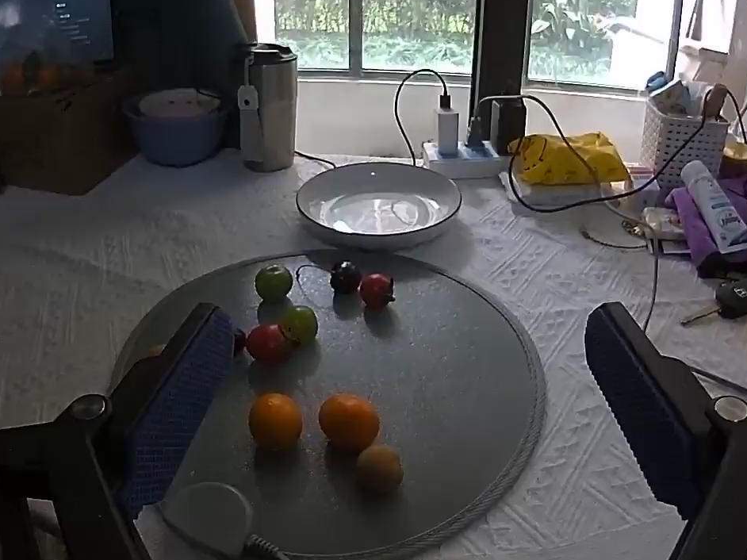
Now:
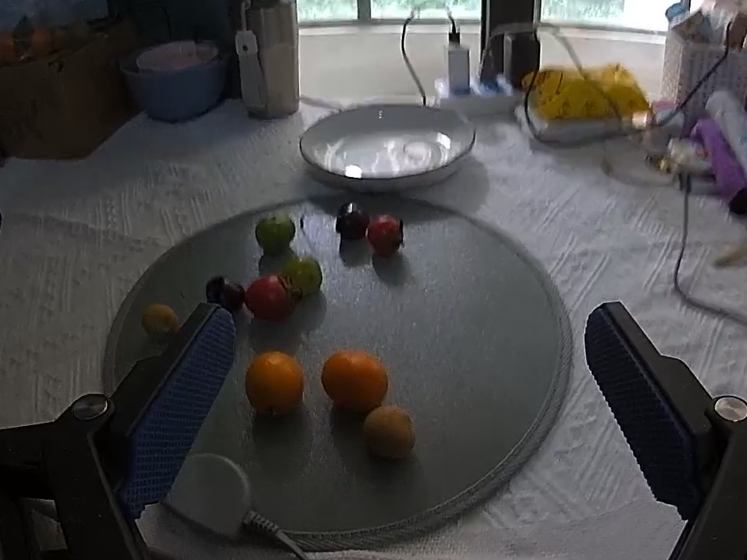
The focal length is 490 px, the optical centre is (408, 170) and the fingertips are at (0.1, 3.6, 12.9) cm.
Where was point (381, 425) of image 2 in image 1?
[372, 462]
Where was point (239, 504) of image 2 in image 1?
[242, 528]
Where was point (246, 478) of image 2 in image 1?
[249, 506]
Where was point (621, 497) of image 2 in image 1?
[587, 529]
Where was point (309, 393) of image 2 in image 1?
[307, 432]
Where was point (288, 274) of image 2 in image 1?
[286, 322]
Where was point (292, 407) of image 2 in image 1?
[290, 443]
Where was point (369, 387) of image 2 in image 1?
[362, 428]
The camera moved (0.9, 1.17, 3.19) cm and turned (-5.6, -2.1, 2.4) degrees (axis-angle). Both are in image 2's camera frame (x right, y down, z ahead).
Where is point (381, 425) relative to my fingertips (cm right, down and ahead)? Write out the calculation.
Same point in image 1: (372, 462)
Lens distortion: too large to triangulate
Depth by eye ≈ 21.4 cm
Right of the camera ≈ -1.3 cm
Down from the camera ≈ 12.4 cm
From the fingertips = (right, down, depth) − fingertips = (-1.3, 12.4, 21.4) − (0.1, 3.6, 12.9) = (-1.4, 8.8, 8.5) cm
Would the fingertips close on that exact spot? no
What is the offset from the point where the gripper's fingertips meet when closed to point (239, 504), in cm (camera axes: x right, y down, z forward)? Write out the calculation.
Same point in image 1: (242, 528)
Lens distortion: significant, but it mostly cancels in the depth
Without the rotation = (242, 528) rotated by (5.6, 2.1, -2.4) degrees = (284, 462)
Disparity in x = 284 − 239 = 45 px
Pixels from centre = 284 − 408 = -124 px
Depth = (focal length × move right − pixels from centre × move ahead) ÷ disparity = (490 × 0.9 − (-124) × 3.19) ÷ 45 = (441 − (-395.56)) ÷ 45 = 836.56 ÷ 45 = 18.6 cm
Right of the camera ≈ -8.2 cm
Down from the camera ≈ 16.2 cm
From the fingertips = (right, down, depth) − fingertips = (-8.2, 16.2, 18.6) − (0.1, 3.6, 12.9) = (-8.3, 12.6, 5.7) cm
Would the fingertips close on that exact spot? no
